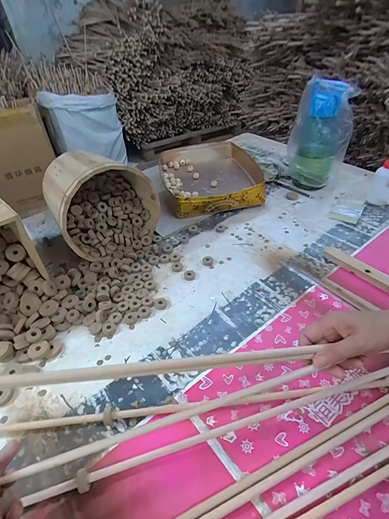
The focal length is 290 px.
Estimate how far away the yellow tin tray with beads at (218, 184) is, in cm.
96.1
